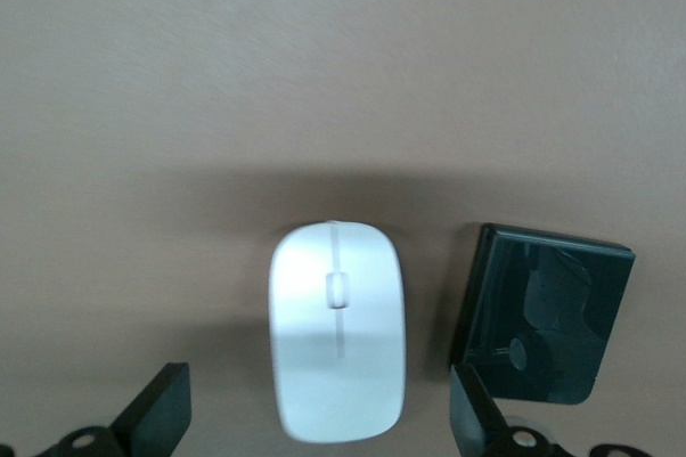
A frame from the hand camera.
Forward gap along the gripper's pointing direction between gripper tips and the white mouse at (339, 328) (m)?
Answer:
0.032 meters
